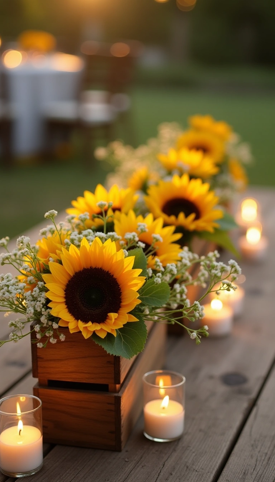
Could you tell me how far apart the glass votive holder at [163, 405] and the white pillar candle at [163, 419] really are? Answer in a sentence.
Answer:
From the glass votive holder at [163, 405] to the white pillar candle at [163, 419] it is 22mm.
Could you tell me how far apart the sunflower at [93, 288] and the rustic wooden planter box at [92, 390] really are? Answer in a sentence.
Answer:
From the sunflower at [93, 288] to the rustic wooden planter box at [92, 390] it is 141mm.
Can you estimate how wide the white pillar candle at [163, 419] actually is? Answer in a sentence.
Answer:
A gripper closing on the white pillar candle at [163, 419] needs an opening of about 54mm.
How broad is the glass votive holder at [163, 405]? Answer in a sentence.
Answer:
The glass votive holder at [163, 405] measures 50mm across.
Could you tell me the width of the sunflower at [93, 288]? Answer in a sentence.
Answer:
For the sunflower at [93, 288], the width is 112mm.
